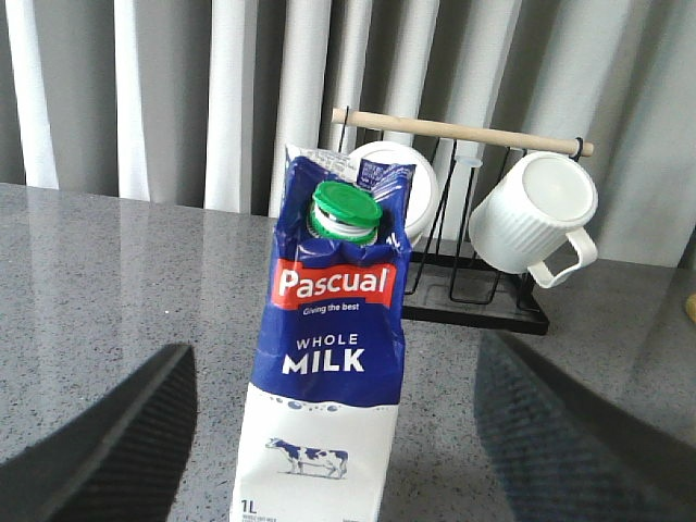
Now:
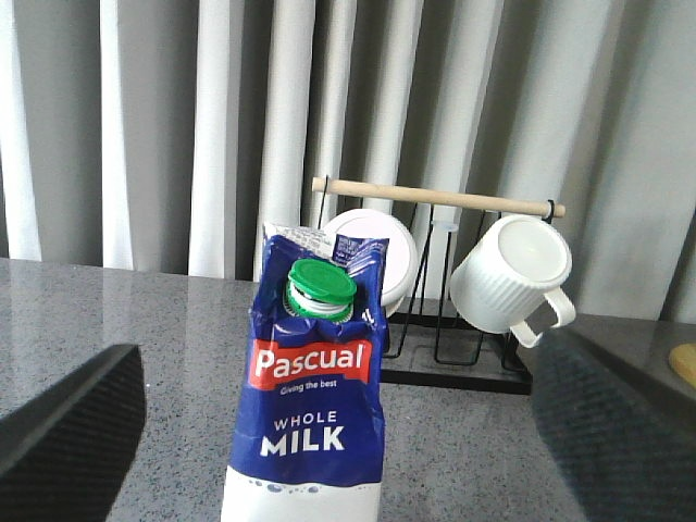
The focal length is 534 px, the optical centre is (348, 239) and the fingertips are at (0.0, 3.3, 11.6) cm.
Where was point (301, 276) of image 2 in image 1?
[326, 197]
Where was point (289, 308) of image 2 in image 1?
[313, 230]
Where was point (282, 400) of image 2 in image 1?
[304, 321]
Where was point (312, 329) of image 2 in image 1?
[336, 251]
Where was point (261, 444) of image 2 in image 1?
[283, 362]
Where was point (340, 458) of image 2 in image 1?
[360, 379]
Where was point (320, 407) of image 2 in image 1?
[341, 329]
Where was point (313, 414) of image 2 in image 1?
[335, 336]
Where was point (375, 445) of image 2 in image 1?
[395, 368]
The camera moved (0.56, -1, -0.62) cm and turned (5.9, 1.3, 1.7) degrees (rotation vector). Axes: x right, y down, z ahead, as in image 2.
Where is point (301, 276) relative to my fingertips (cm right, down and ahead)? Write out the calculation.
Match in image 1: (326, 197)
Lens distortion: small
Corrected for the turn = (326, 197) rotated by (-5.9, -1.3, -1.7) degrees = (313, 253)
Parallax in y = 253 − 276 = -23 px
Pixels from centre = 253 − 239 = 14 px
Depth = (focal length × move down − pixels from centre × move ahead) / parallax = (534 × (-1) − 14 × (-0.62)) / (-23) = (-534 − (-8.68)) / (-23) = -525.32 / (-23) = 22.8 cm
Right of the camera = (x − centre x) × depth / focal length = (301 − 348) × 22.8 / 534 = -2.0 cm
Down from the camera = (y − centre y) × depth / focal length = (276 − 239) × 22.8 / 534 = 1.6 cm
Offset = (right, down, depth) − fingertips = (-2.0, 1.6, 22.8) − (0.0, 3.3, 11.6) = (-2.0, -1.7, 11.2) cm
Between the fingers? no
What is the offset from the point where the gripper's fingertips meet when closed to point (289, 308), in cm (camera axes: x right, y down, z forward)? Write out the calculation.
Match in image 1: (313, 230)
Lens distortion: small
Corrected for the turn = (313, 230) rotated by (-5.9, -1.3, -1.7) degrees = (301, 286)
Parallax in y = 286 − 308 = -22 px
Pixels from centre = 286 − 239 = 47 px
Depth = (focal length × move down − pixels from centre × move ahead) / parallax = (534 × (-1) − 47 × (-0.62)) / (-22) = (-534 − (-29.14)) / (-22) = -504.86 / (-22) = 22.9 cm
Right of the camera = (x − centre x) × depth / focal length = (289 − 348) × 22.9 / 534 = -2.5 cm
Down from the camera = (y − centre y) × depth / focal length = (308 − 239) × 22.9 / 534 = 3.0 cm
Offset = (right, down, depth) − fingertips = (-2.5, 3.0, 22.9) − (0.0, 3.3, 11.6) = (-2.5, -0.3, 11.3) cm
Between the fingers? no
